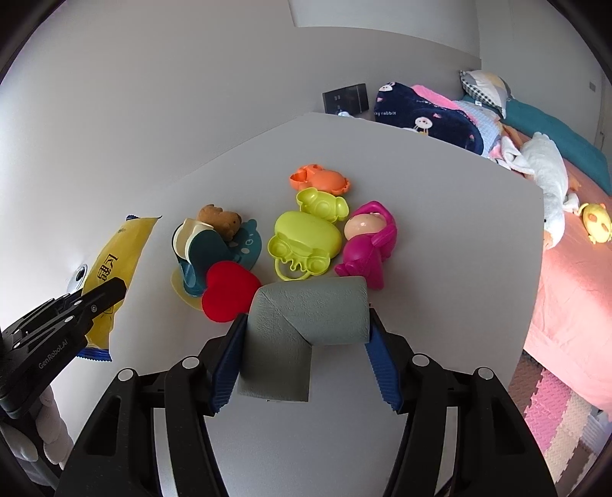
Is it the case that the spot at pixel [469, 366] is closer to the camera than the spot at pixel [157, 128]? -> Yes.
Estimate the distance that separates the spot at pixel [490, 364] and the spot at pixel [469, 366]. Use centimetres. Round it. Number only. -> 2
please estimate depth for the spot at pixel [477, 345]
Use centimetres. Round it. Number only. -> 12
